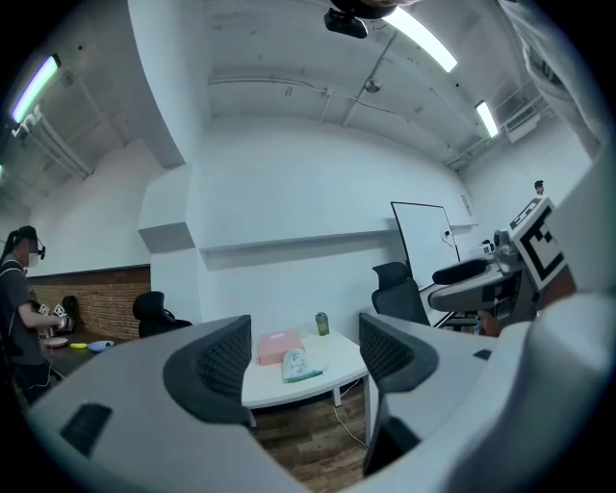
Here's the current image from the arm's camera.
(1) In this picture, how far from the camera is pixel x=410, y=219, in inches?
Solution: Roughly 51.7 in from the viewpoint.
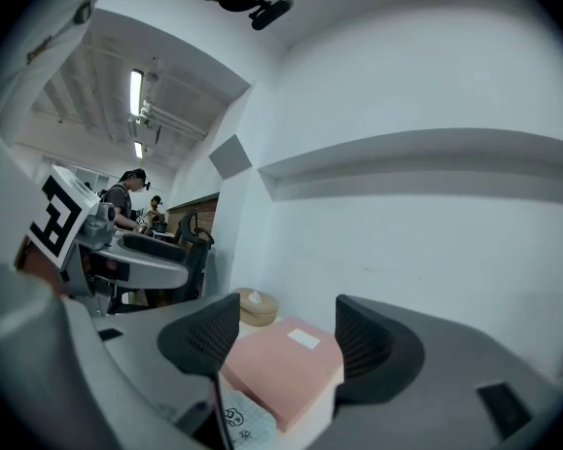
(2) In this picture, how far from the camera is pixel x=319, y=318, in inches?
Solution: Roughly 21.7 in from the viewpoint.
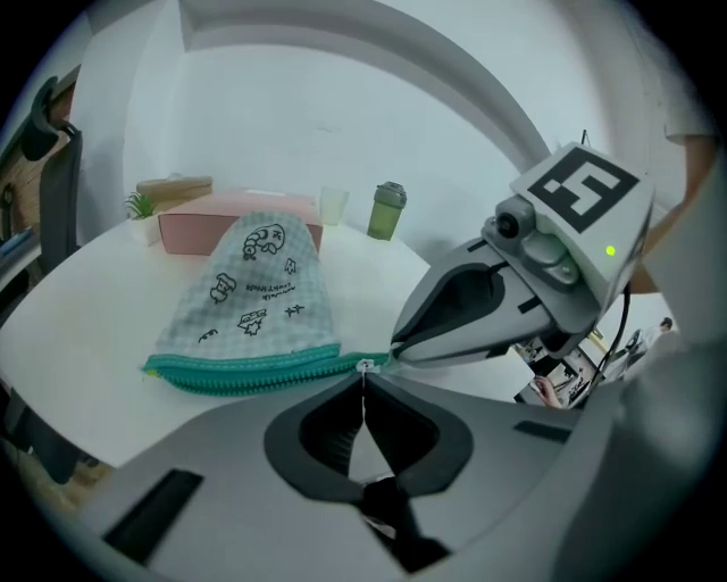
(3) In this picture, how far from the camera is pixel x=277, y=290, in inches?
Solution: Roughly 6.1 in from the viewpoint.
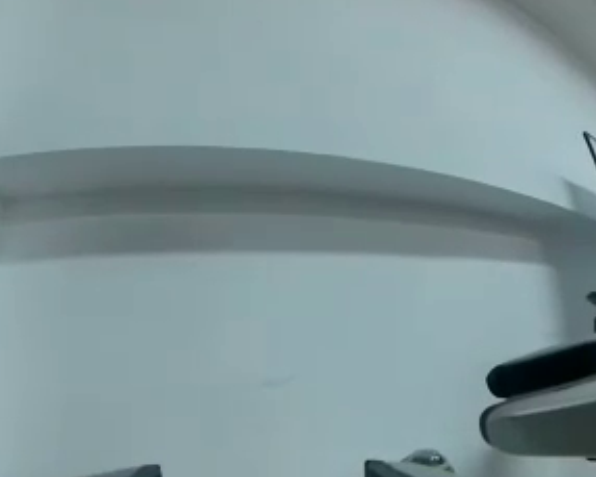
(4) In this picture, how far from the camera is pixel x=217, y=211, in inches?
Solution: Roughly 27.6 in from the viewpoint.
